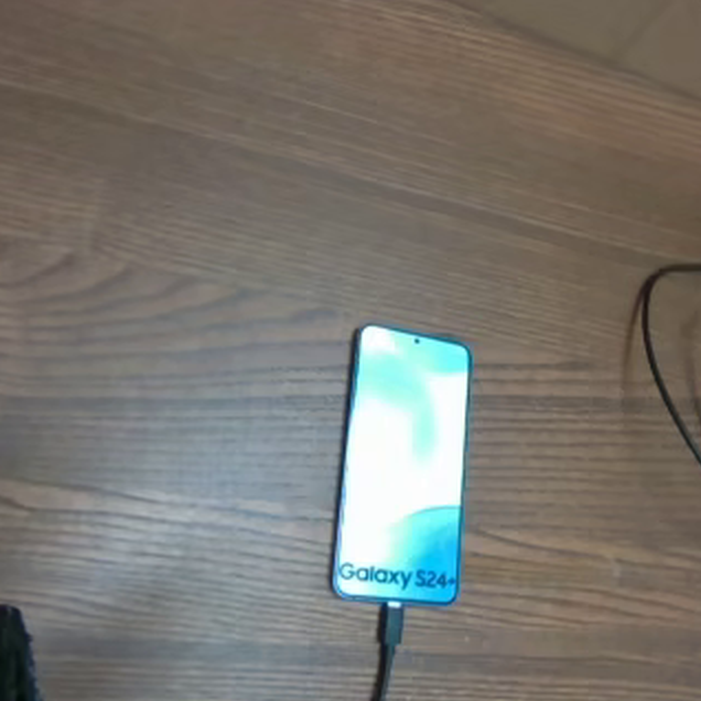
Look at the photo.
[request] Looking at this picture, how long is the phone? (Unit: metres) Number only.
[reply] 0.158
